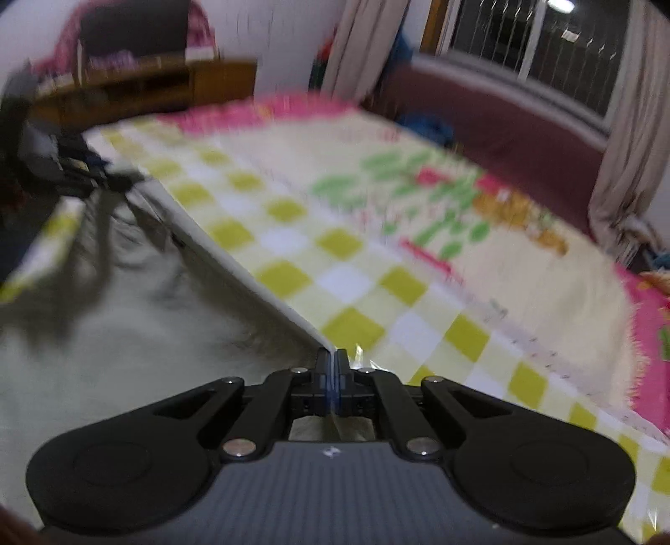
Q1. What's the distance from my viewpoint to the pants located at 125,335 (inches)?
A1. 8.6 inches

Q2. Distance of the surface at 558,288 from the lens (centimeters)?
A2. 47.7 centimeters

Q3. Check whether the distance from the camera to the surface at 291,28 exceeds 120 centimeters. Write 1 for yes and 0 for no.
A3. 1

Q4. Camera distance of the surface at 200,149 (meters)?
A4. 0.571 meters

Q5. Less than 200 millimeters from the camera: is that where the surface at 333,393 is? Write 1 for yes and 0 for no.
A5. 1

